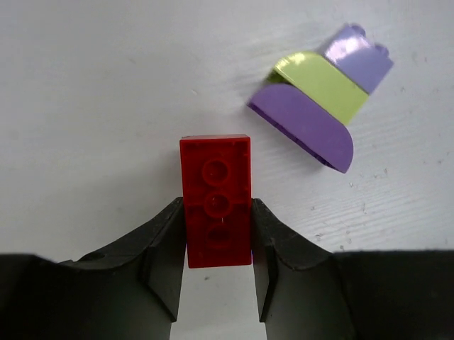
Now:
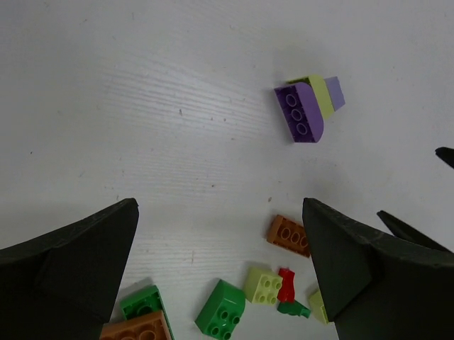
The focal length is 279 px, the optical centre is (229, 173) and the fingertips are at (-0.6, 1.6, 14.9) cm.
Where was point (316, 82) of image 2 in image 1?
[303, 69]
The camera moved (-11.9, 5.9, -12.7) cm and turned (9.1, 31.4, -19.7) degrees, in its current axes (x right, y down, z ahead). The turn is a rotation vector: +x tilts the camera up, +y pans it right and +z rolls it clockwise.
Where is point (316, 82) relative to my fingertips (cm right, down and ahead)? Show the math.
Same point in image 1: (303, 69)
Lens distortion: small
With the camera's turn undone = (303, 69) rotated by (-9.1, -31.4, 19.7) degrees = (171, 122)
Disparity in x = 171 - 316 = -145 px
Pixels from centre = 171 - 229 = -58 px
Depth = (focal length * move right - pixels from centre * move ahead) / disparity = (279 * (-11.9) - (-58) * (-12.7)) / (-145) = (-3320.1 - 736.6) / (-145) = -4056.7 / (-145) = 28.0 cm
Right of the camera ≈ 8.9 cm
Down from the camera ≈ -9.3 cm
Offset = (right, down, depth) - fingertips = (8.9, -9.3, 28.0) - (-0.6, 1.6, 14.9) = (9.5, -10.9, 13.1) cm
Between the fingers? no
